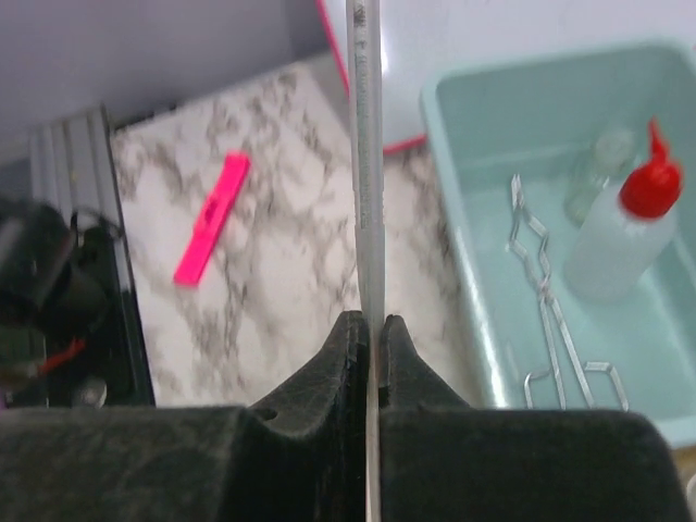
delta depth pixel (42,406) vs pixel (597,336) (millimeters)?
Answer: 58
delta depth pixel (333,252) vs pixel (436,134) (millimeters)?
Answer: 138
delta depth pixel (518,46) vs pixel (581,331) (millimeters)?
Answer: 86
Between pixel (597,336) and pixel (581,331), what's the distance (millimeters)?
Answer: 14
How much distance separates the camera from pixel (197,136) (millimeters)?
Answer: 576
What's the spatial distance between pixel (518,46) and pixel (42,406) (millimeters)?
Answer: 562
